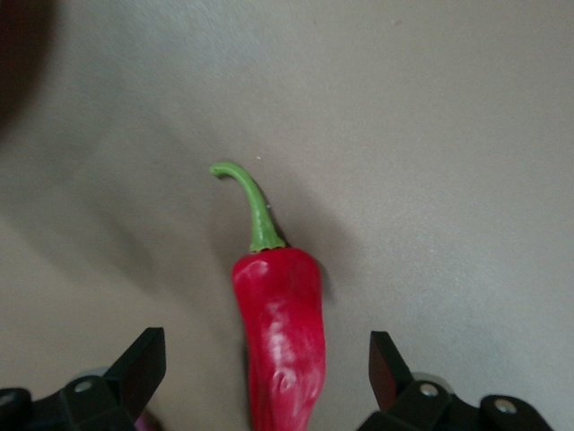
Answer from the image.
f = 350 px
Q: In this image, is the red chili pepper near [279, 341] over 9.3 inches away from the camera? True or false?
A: False.
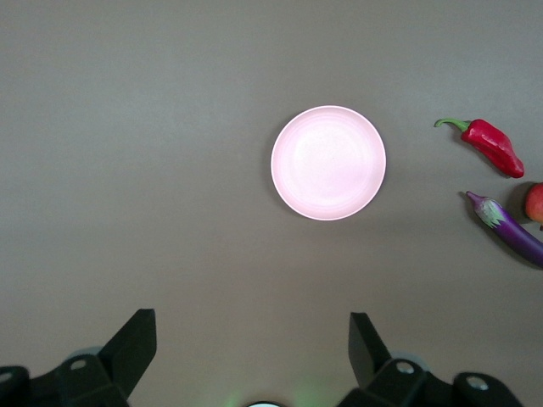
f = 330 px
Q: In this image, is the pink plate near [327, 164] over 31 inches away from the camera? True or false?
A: False.
